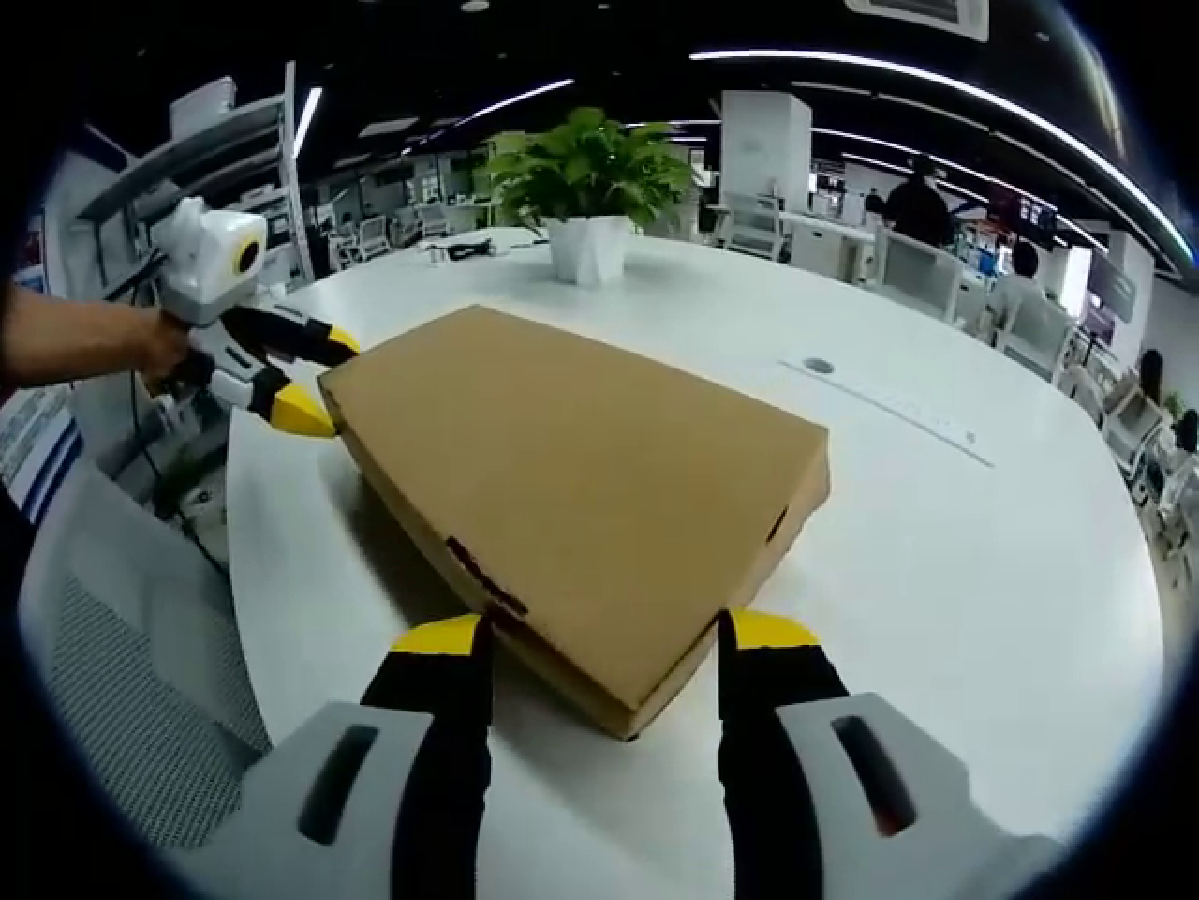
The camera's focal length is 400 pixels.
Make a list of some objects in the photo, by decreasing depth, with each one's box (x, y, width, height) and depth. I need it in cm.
1. white office chair: [418, 204, 32, 34], 475.9 cm
2. white office chair: [328, 234, 34, 38], 432.4 cm
3. white office chair: [358, 216, 34, 45], 427.5 cm
4. white pillar: [721, 92, 90, 120], 382.6 cm
5. white office chair: [725, 193, 58, 69], 275.9 cm
6. white office chair: [789, 221, 63, 58], 243.9 cm
7. green potted plant: [491, 107, 200, 180], 53.1 cm

